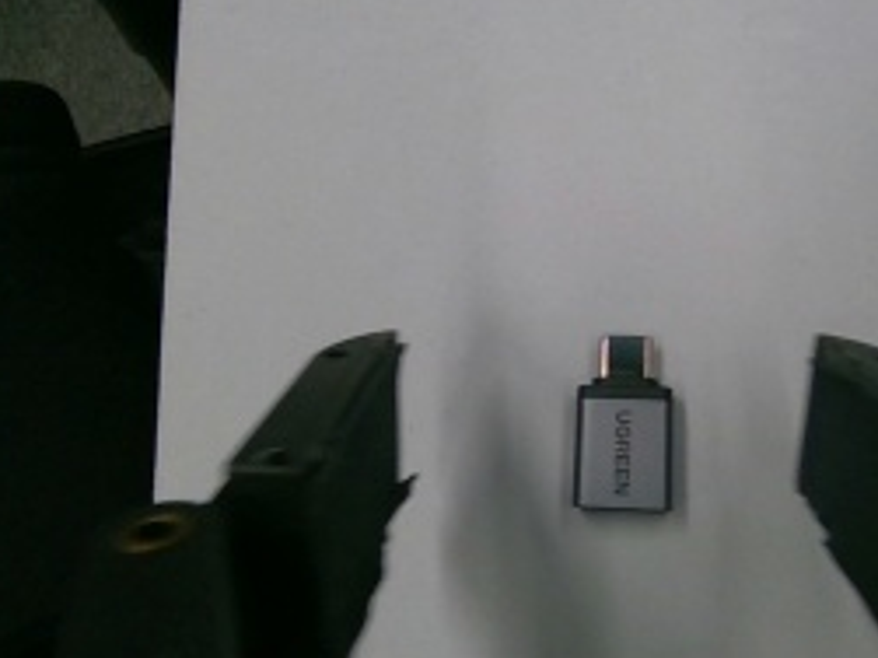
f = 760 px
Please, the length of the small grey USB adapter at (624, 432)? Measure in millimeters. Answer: 26
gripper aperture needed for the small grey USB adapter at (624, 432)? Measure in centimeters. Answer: 1.3
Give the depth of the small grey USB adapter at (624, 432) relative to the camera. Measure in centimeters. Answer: 11.2
